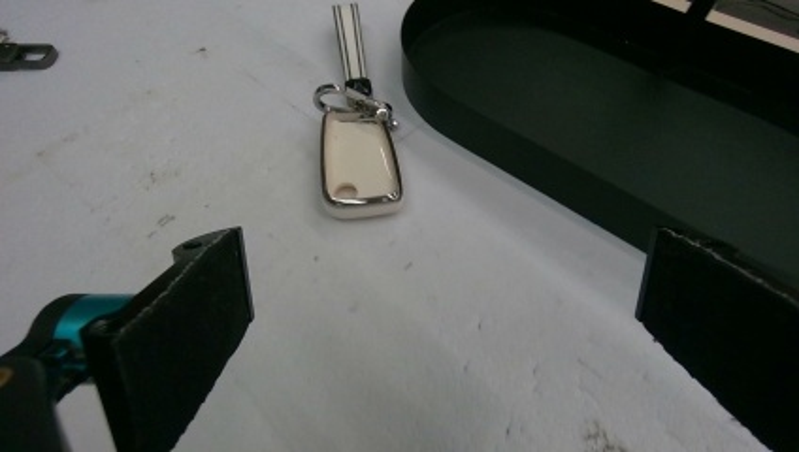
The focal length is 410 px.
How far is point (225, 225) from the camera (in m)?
0.208
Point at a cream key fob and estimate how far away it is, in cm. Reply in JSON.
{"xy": [362, 181], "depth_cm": 20.6}
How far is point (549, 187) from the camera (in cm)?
21.1
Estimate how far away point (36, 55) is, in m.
0.284
